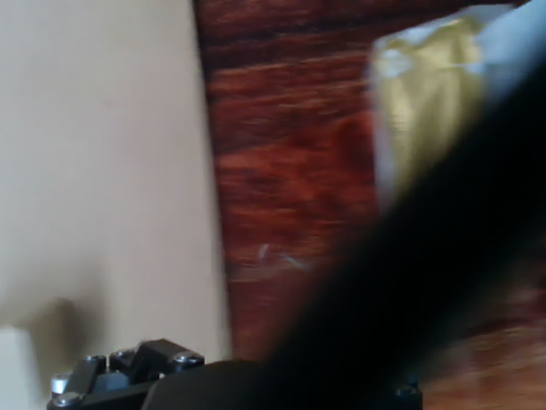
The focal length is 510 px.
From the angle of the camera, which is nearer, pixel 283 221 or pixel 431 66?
pixel 431 66

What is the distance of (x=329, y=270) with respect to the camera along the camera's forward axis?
0.377m

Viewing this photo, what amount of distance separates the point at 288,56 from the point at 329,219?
0.119m

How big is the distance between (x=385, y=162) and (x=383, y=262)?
69mm

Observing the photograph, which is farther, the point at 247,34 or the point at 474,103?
the point at 247,34

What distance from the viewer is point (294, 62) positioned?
1.180 feet

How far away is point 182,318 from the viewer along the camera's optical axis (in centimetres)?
37.6

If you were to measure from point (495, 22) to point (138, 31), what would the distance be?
0.228 m

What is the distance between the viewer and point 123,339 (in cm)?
37.6

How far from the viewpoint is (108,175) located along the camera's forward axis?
360mm

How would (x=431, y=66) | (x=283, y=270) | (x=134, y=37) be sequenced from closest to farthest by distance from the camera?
1. (x=431, y=66)
2. (x=134, y=37)
3. (x=283, y=270)

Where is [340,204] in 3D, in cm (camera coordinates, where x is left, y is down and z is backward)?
(-4.9, 0.0, -37.3)

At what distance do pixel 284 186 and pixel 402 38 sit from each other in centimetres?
12.4

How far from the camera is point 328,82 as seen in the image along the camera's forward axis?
0.362 m

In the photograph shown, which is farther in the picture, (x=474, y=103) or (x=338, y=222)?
(x=338, y=222)

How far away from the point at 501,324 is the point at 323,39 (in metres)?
0.239

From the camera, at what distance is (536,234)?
1.196 ft

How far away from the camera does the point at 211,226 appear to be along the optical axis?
0.368 metres

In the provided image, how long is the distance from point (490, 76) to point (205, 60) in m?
0.185

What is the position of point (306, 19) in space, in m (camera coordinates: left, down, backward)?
(-0.023, -0.128, -0.356)

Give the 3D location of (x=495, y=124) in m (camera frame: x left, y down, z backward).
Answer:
(-0.139, -0.050, -0.331)

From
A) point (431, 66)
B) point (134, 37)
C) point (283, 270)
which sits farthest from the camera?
point (283, 270)

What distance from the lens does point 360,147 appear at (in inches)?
14.49
